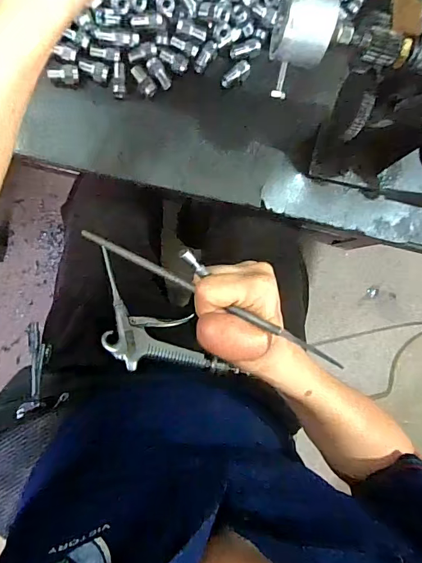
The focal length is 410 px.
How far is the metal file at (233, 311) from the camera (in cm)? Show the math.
Edge pixels: (80, 232), (343, 369)
Real size ~ 22.1 cm
Apparent size = sqrt((343 - 80)**2 + (369 - 232)**2) = 297 px
Depth = focal length * real size / apparent size = 410 * 22.1 / 297 = 30.5 cm
